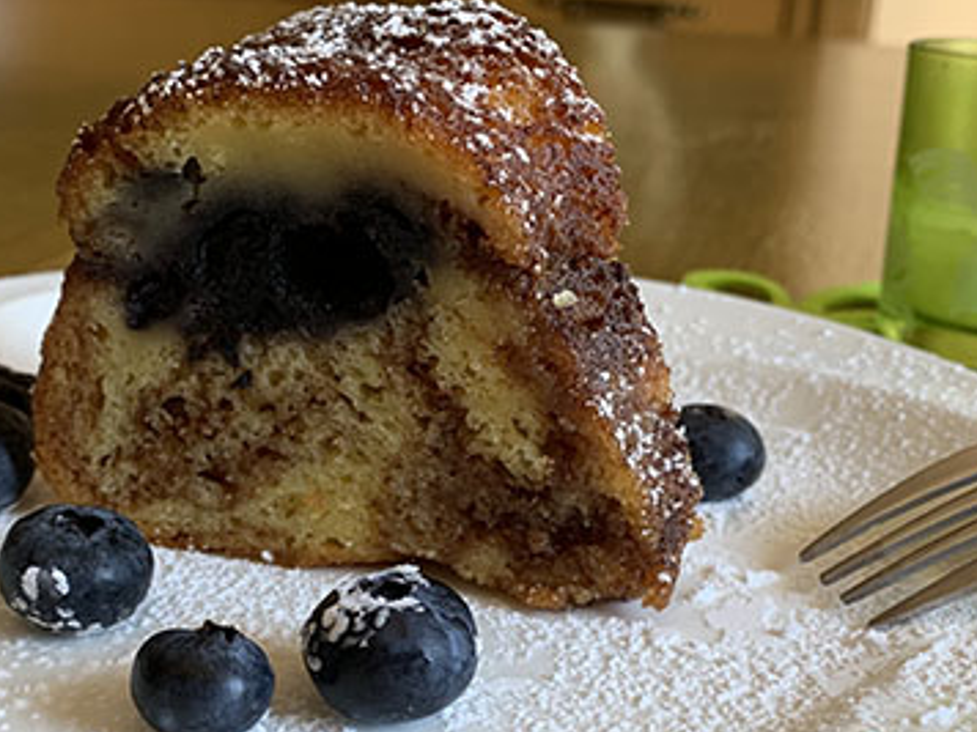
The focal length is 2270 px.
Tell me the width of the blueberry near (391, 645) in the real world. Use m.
0.018 m
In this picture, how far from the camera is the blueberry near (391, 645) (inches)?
10.7 in
